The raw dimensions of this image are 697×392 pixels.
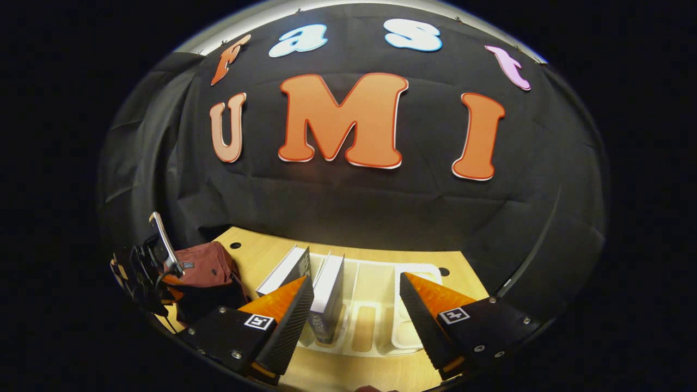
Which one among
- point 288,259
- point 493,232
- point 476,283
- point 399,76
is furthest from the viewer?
point 493,232

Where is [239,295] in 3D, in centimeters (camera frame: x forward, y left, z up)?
(34.3, 29.6, -29.3)

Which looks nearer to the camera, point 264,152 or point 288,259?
point 288,259

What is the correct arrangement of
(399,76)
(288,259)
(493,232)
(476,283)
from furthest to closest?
(493,232)
(476,283)
(399,76)
(288,259)

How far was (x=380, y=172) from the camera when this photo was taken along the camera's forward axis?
505mm

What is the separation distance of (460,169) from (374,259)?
18.24 inches

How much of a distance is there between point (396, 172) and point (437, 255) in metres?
0.444

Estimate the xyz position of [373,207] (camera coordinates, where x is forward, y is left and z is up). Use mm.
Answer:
(577, -78, -27)

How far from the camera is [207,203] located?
0.688 m

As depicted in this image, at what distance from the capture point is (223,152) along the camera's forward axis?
569 mm

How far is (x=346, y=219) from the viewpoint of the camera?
62.2cm

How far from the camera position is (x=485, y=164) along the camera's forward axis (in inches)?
16.62

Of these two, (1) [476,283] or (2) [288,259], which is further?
(1) [476,283]

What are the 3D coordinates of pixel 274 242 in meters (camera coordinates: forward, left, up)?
(0.683, 0.316, -0.202)

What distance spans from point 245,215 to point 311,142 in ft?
1.590

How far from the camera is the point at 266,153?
1.746 ft

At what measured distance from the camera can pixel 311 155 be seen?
0.514 m

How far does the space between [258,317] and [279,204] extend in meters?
0.601

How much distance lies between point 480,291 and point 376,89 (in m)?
0.796

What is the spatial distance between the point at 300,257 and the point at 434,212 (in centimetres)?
45.4

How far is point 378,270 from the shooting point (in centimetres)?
37.9

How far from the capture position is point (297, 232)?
69.2 centimetres

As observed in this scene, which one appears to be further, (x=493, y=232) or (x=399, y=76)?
(x=493, y=232)
